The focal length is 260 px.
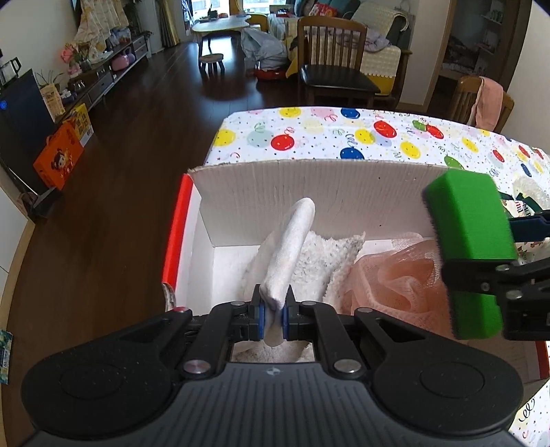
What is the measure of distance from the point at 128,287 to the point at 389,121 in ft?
3.671

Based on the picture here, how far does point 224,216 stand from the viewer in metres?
0.232

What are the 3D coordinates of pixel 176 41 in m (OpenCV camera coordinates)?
(-1.606, -3.167, 3.260)

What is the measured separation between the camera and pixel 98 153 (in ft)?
5.174

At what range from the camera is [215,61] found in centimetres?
224.5

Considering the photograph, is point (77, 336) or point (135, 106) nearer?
point (77, 336)

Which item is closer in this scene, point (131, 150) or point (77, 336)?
point (77, 336)

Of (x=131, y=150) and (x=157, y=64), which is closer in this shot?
(x=131, y=150)

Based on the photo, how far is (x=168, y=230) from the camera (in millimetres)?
1158

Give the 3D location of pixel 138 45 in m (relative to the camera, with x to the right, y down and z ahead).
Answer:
(-1.881, -2.586, 2.558)

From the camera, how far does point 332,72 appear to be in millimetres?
1308

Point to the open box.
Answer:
(310,192)

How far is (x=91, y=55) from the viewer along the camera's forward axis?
1789 millimetres

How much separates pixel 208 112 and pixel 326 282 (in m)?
1.911

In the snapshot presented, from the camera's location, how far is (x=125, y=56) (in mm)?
2268

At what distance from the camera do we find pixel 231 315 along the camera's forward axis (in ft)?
0.313

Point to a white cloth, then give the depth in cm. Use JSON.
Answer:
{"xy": [292, 248], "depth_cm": 13.2}

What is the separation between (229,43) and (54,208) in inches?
125.77

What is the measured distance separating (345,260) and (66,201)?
5.932 ft
